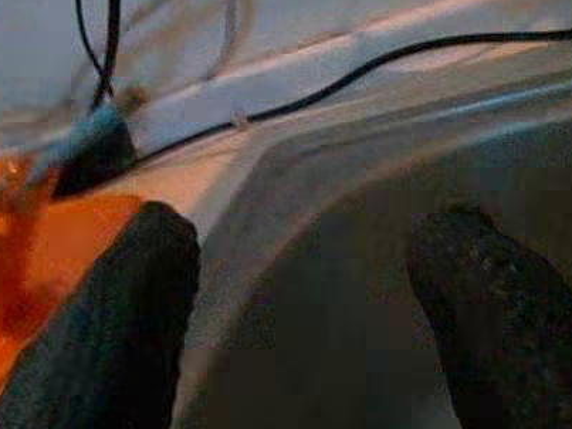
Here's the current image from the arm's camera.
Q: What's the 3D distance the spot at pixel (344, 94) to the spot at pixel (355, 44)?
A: 31 mm.
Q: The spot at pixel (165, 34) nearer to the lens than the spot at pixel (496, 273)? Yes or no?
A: No.
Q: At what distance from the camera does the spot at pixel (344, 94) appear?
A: 359 mm.
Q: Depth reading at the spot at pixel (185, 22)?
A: 371 mm.
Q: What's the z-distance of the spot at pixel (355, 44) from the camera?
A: 348 mm.
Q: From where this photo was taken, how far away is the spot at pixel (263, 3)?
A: 350 mm.
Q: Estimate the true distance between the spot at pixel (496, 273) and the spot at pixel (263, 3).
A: 308 mm.
